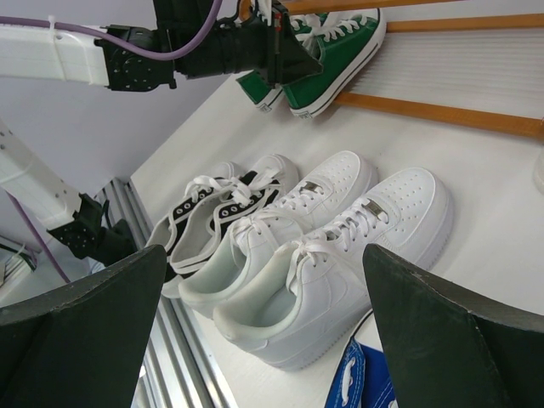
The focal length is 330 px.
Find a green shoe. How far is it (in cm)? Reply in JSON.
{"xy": [350, 37], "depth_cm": 53.3}
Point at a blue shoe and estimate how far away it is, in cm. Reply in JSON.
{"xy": [361, 382], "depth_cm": 28.4}
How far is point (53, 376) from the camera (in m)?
0.07
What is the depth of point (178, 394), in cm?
43.0
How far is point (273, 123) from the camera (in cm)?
64.0
